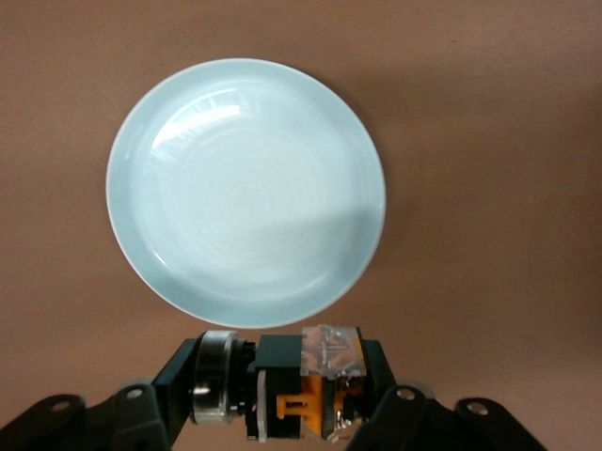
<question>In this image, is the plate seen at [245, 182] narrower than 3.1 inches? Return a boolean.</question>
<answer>false</answer>
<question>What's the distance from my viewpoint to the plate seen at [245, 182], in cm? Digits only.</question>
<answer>25.3</answer>
